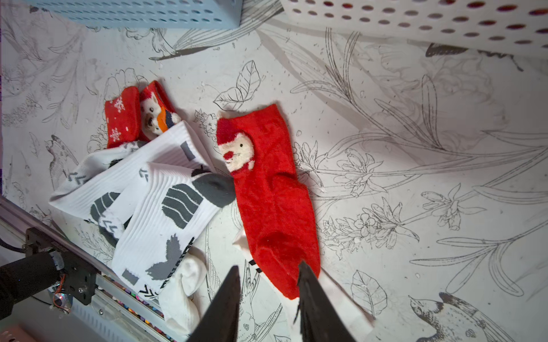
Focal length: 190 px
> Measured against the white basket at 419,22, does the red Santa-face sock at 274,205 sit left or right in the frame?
Left
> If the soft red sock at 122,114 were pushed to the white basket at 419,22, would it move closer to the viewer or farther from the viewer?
Closer
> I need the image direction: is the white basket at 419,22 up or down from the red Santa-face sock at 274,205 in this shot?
Up
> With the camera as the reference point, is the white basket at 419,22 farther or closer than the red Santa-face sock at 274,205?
Closer
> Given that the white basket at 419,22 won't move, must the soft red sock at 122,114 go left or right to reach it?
Right
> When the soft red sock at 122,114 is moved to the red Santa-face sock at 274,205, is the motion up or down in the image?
Down
